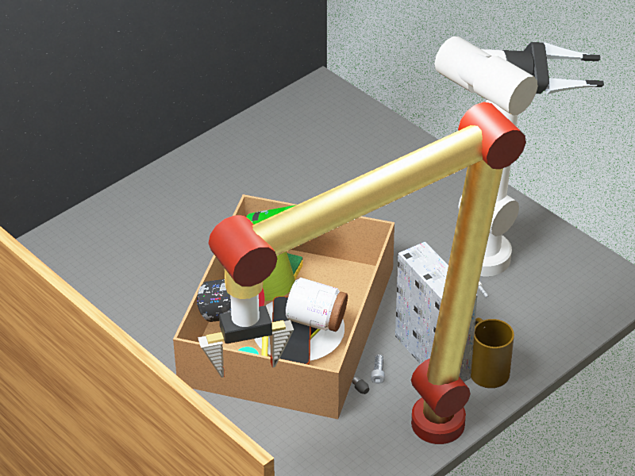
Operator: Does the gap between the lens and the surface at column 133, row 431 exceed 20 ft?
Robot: No
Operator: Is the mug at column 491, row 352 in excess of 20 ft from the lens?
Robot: No
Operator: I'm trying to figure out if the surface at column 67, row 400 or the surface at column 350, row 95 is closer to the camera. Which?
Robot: The closer one is the surface at column 67, row 400.
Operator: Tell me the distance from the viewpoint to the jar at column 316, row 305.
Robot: That's 9.7 ft.
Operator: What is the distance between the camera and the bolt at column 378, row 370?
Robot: I'd estimate 9.7 ft.
